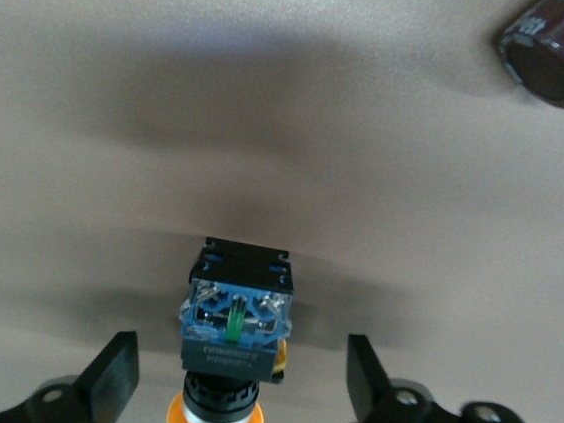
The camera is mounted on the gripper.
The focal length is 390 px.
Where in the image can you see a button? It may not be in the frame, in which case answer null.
[236, 333]
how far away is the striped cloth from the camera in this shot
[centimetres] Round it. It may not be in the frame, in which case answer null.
null
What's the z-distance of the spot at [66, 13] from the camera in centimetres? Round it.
~11 cm
